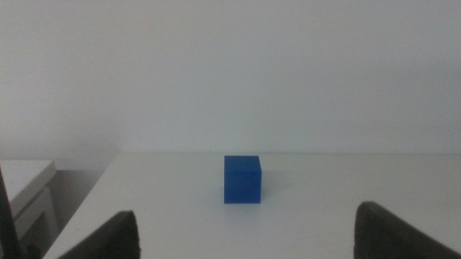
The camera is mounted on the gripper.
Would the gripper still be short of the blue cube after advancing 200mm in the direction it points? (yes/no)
Yes.
